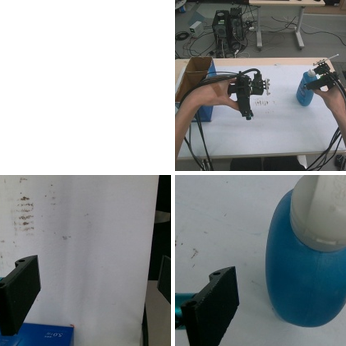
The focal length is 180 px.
Question: depth from camera for the bottle near (313, 277)
Answer: 7.9 cm

Question: What depth does the camera see the white sheet near (197, 215) at?
Answer: 29.0 cm

Question: Which is the more distant of the spot at pixel (302, 242) and the spot at pixel (315, 335)?
Answer: the spot at pixel (315, 335)

Question: What's the distance from my viewpoint to the spot at pixel (325, 267)?
Answer: 7.7 cm

Question: How far apart, point to point, are the spot at pixel (272, 316) and the bottle near (313, 277)?
Answer: 17.2 cm

